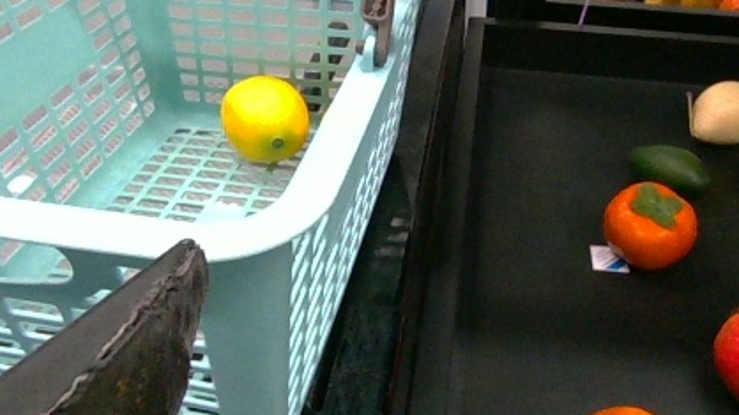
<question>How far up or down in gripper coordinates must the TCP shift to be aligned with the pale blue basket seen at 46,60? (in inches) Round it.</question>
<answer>5 down</answer>
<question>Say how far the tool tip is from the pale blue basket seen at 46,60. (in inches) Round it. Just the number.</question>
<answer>18</answer>
